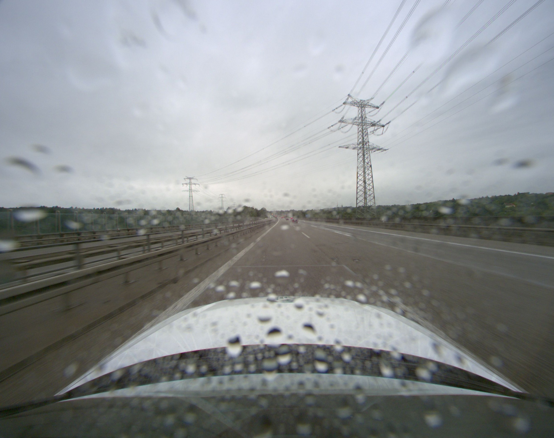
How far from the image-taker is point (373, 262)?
696 centimetres

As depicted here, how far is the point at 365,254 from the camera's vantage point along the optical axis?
333 inches

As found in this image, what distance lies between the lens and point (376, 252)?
8840 mm

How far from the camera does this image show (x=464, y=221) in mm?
17730

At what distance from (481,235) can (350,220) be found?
32.9 m

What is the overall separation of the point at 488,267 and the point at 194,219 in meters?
61.3

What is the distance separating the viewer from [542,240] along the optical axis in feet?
37.0

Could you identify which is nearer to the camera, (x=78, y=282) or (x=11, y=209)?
(x=78, y=282)

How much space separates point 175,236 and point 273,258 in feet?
21.1

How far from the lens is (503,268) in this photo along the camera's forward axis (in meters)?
5.96

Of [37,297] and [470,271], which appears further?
[470,271]

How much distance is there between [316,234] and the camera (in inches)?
752

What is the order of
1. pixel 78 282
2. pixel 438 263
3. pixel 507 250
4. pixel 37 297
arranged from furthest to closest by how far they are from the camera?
1. pixel 507 250
2. pixel 438 263
3. pixel 78 282
4. pixel 37 297

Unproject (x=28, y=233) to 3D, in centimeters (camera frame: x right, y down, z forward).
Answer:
(-2497, 149, 2054)

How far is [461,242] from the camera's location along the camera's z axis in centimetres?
1205

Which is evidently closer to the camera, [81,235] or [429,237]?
[429,237]

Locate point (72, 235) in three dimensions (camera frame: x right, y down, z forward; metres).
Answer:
(-24.70, 2.10, 24.61)

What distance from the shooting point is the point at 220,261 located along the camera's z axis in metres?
7.67

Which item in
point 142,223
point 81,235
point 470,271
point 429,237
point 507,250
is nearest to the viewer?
point 470,271

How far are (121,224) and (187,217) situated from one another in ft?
75.5

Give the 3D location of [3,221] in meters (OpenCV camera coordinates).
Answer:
(-25.09, 0.33, 18.75)

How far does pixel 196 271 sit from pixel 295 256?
3.75m

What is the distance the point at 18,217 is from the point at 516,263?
35169mm
